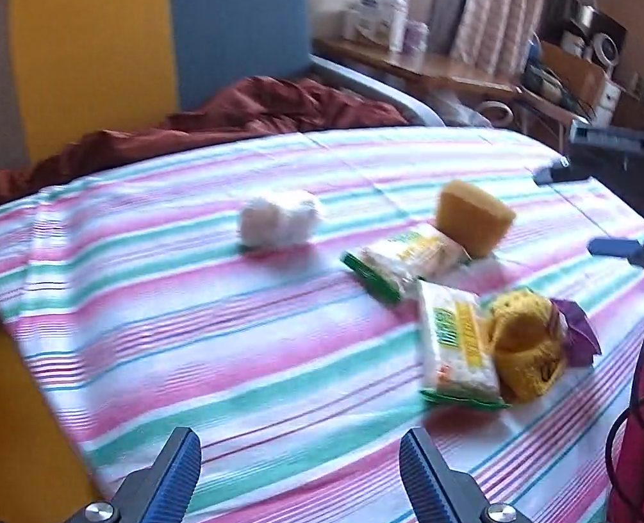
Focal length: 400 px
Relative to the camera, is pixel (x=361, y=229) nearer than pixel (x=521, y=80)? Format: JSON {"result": true}
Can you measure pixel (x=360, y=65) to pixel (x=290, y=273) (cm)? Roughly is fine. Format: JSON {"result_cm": 102}
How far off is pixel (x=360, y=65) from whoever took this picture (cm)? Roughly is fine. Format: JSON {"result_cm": 110}
